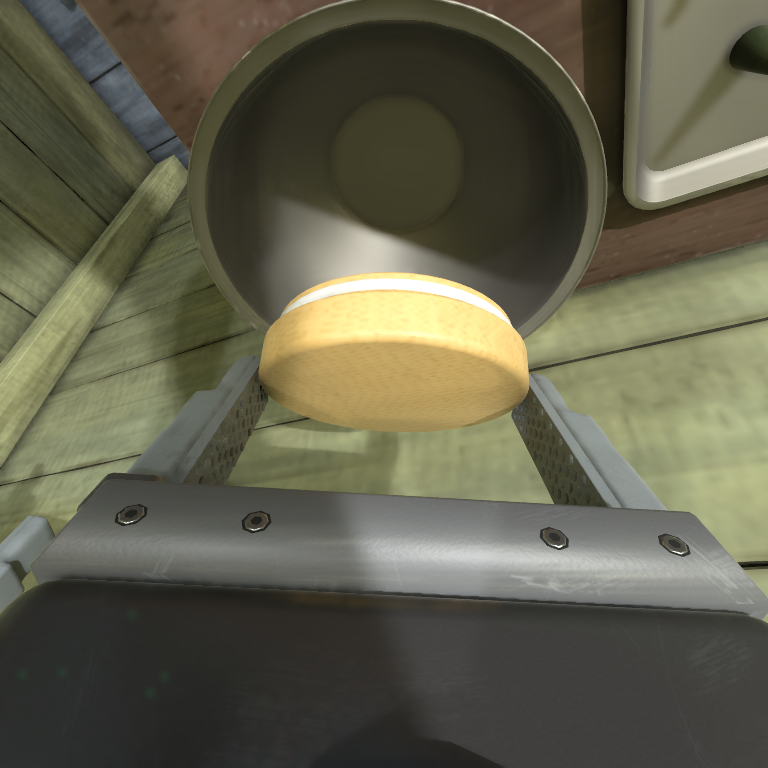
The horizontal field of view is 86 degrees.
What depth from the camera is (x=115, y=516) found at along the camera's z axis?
68mm

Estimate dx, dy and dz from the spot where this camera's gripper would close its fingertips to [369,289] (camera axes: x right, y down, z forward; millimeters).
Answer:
(-8, -29, -41)

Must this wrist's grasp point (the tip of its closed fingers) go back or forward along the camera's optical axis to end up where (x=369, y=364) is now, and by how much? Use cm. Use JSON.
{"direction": "back", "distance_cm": 3.6}

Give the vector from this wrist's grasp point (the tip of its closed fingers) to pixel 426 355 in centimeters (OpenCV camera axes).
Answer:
(0.9, -1.0, -4.4)

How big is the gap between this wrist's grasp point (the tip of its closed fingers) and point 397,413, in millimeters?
15

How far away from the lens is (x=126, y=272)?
0.836 m

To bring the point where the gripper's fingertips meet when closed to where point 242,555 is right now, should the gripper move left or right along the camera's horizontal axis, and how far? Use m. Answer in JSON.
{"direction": "left", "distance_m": 0.025}

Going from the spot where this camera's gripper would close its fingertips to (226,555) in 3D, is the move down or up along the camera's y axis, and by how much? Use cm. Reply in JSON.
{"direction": "down", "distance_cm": 2.5}

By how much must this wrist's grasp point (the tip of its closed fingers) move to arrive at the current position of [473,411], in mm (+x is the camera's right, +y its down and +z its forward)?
(33, 10, 2)

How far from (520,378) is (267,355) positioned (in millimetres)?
82

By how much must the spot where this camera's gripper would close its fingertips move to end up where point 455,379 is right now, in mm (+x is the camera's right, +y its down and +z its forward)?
(20, -3, -28)

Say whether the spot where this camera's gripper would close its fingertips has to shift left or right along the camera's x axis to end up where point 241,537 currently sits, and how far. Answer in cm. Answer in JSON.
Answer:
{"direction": "left", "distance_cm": 2.6}

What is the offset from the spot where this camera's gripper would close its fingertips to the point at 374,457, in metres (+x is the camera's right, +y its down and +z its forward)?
(-0.011, 0.058, 0.169)

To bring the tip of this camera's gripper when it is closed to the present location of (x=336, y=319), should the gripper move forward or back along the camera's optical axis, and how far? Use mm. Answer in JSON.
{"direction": "back", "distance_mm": 47}

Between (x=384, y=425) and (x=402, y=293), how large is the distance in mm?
88

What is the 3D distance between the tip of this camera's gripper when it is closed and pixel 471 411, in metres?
0.034

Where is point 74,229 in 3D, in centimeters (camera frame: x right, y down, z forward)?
(-61.6, -30.7, 81.8)

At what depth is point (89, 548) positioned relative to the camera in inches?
2.45

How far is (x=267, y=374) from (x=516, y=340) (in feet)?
0.273

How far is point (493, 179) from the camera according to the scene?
253mm
